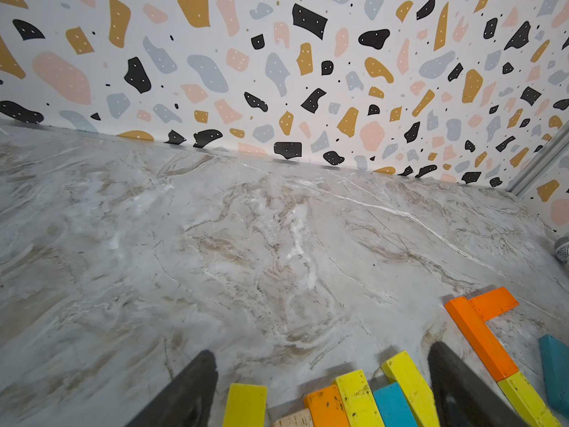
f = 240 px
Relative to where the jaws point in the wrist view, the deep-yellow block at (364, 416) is 137 millimetres down.
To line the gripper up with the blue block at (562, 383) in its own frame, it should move 288 millimetres to the right and 191 millimetres down.
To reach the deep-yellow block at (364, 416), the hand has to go right.
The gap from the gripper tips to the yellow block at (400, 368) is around 185 millimetres.
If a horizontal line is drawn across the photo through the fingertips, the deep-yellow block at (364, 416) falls below it.
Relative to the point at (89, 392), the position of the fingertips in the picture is higher.
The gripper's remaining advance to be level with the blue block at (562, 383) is 108 millimetres.
